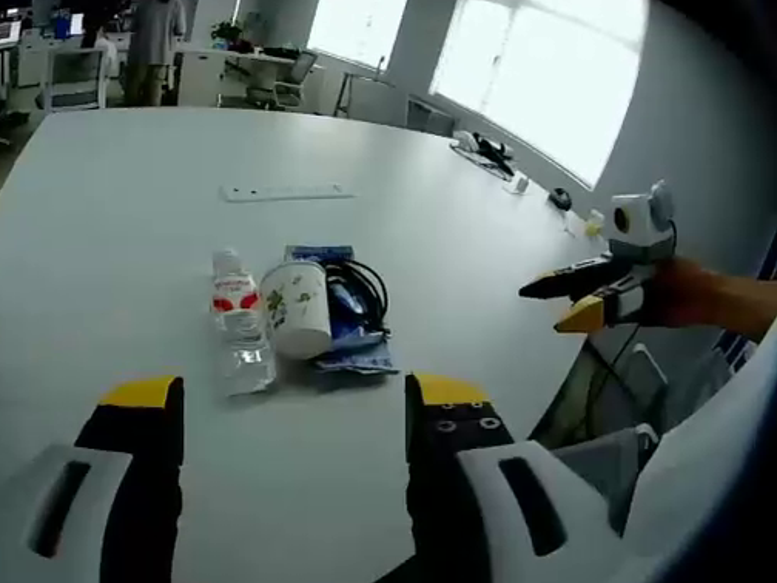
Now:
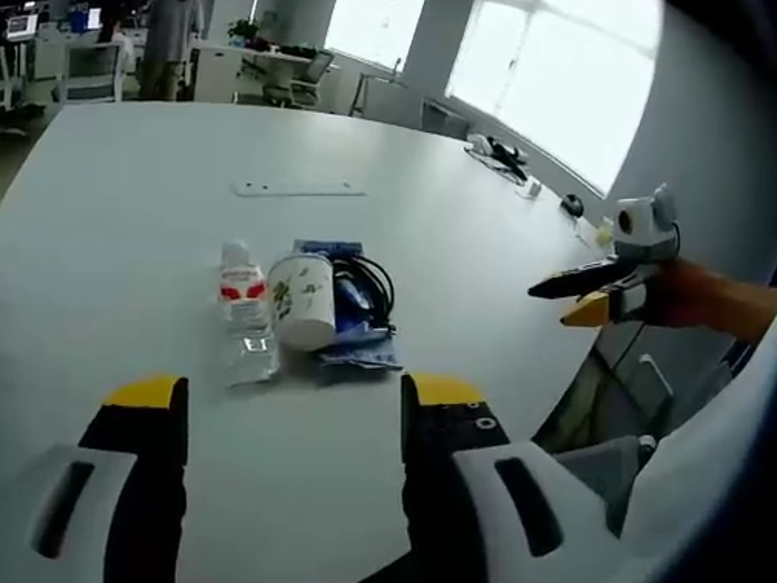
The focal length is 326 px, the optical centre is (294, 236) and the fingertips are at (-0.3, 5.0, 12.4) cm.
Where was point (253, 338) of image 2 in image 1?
[248, 350]
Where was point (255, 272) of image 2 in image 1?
[247, 281]
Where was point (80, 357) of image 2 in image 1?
[73, 368]
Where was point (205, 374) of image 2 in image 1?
[201, 383]
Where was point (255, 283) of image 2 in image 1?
[247, 292]
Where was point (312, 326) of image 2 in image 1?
[307, 335]
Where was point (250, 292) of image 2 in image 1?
[243, 302]
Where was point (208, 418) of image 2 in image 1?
[205, 426]
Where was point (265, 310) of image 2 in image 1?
[259, 320]
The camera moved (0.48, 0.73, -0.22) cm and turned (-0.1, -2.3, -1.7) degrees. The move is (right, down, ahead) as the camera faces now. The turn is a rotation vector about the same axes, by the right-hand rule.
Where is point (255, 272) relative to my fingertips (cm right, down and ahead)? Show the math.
In image 1: (247, 281)
Lens distortion: small
Corrected for the turn = (247, 281) rotated by (0.1, 2.3, 1.7) degrees = (259, 279)
Disparity in y = 279 - 272 = 7 px, too small to triangulate
Depth by eye ≈ 34.6 cm
Right of the camera = (x - centre x) * depth / focal length = (255 - 294) * 34.6 / 326 = -4.1 cm
Down from the camera = (y - centre y) * depth / focal length = (272 - 236) * 34.6 / 326 = 3.8 cm
From the fingertips = (right, down, depth) - fingertips = (-4.1, 3.8, 34.6) - (-0.3, 5.0, 12.4) = (-3.8, -1.2, 22.2) cm
Would the fingertips close on that exact spot? no
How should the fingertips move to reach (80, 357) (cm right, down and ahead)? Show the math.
In image 1: (73, 368)
Lens distortion: too large to triangulate
Depth by eye ≈ 26.0 cm
Right of the camera ≈ -21.6 cm
Down from the camera ≈ 12.2 cm
From the fingertips = (right, down, depth) - fingertips = (-21.6, 12.2, 26.0) - (-0.3, 5.0, 12.4) = (-21.3, 7.2, 13.6) cm
Would the fingertips close on that exact spot? no
